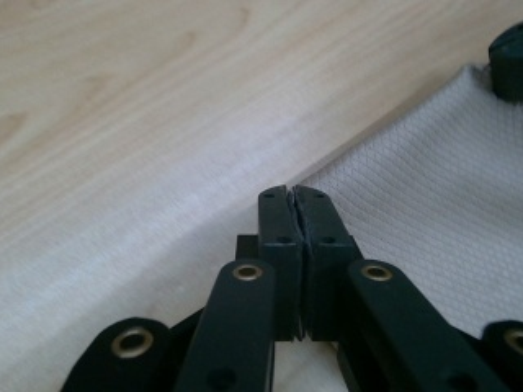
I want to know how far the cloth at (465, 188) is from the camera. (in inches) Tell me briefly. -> The depth of the cloth at (465, 188) is 5.3in.
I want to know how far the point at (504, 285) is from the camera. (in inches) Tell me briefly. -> The depth of the point at (504, 285) is 4.7in.
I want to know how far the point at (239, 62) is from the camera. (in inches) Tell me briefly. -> The depth of the point at (239, 62) is 6.5in.
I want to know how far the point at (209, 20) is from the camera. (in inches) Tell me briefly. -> The depth of the point at (209, 20) is 6.8in.
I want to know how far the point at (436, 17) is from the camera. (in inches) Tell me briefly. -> The depth of the point at (436, 17) is 7.9in.
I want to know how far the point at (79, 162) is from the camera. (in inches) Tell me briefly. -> The depth of the point at (79, 162) is 5.2in.
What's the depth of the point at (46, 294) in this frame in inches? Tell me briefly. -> The z-distance from the camera to the point at (46, 294) is 4.4in.
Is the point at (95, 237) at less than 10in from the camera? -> Yep.
